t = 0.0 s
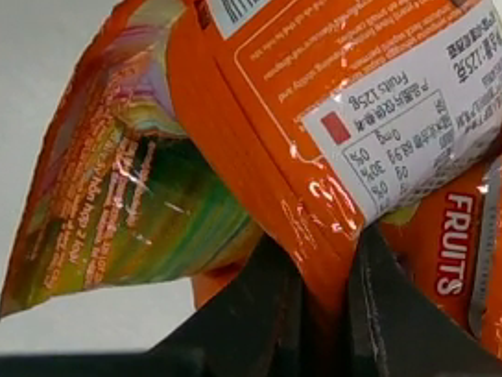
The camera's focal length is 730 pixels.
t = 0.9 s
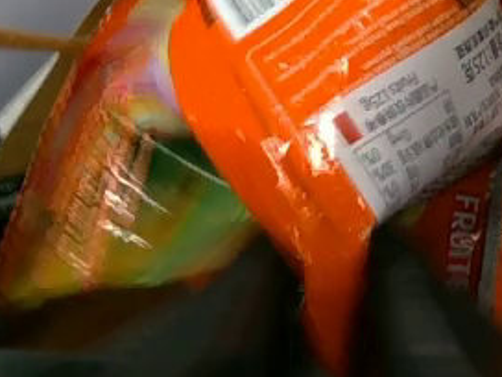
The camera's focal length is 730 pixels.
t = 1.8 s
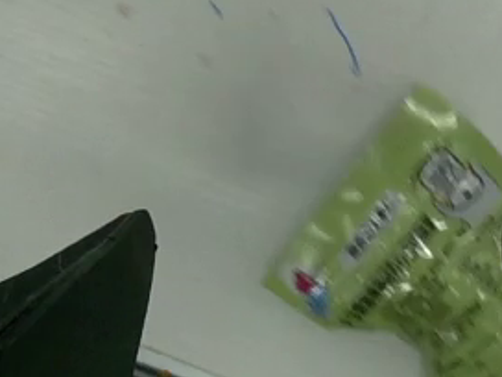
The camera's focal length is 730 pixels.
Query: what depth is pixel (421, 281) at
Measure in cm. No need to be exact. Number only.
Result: 26
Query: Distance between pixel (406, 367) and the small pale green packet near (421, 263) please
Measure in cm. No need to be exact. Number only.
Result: 5
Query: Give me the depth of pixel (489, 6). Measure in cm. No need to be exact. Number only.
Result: 24
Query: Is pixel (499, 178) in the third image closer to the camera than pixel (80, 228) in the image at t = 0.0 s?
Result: no
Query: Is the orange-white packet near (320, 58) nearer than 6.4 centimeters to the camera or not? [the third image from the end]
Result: no
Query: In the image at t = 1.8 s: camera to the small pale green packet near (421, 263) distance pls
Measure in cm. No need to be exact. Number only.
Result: 26
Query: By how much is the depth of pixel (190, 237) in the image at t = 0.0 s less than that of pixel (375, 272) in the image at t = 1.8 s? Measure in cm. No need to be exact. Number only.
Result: 12
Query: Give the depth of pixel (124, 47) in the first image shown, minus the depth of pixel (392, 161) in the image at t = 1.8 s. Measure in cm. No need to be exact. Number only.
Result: -12
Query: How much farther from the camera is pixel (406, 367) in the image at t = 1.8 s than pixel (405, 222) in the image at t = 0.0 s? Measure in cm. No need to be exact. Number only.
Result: 15
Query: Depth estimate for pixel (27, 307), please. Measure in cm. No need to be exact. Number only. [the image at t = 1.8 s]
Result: 10
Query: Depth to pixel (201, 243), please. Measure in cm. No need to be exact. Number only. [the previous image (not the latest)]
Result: 14
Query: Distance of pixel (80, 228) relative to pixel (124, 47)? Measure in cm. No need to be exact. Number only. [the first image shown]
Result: 3
